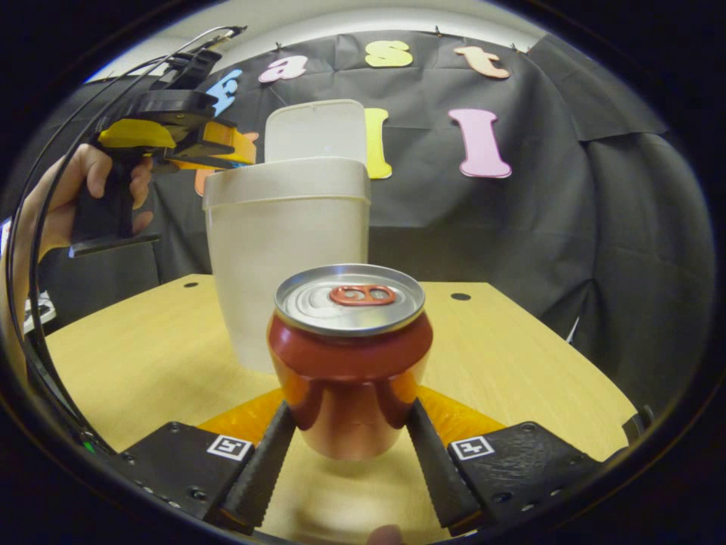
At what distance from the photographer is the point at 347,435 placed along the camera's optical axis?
0.283 ft

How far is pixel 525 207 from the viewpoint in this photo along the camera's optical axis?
1.976ft

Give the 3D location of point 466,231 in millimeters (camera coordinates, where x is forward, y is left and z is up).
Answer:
(675, -315, 144)

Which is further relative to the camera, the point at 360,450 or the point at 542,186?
the point at 542,186

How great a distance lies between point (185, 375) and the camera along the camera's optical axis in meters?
0.25

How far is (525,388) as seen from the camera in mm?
237

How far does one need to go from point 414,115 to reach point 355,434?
0.87 meters

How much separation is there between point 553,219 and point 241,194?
0.83 meters

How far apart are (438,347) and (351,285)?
1.090ft

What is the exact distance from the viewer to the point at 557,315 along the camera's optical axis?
2.119 ft

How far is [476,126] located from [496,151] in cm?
11.0

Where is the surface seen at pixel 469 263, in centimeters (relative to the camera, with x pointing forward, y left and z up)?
(71.0, -33.5, 3.6)

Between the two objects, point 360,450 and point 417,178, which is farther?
point 417,178

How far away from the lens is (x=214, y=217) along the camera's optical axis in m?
0.24

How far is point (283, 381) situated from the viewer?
8.3 cm

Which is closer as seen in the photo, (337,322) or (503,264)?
(337,322)

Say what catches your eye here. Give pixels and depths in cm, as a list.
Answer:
- wooden table (510,356): 32.2 cm
- pop can (351,363): 7.1 cm

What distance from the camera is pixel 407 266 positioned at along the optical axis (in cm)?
74.3
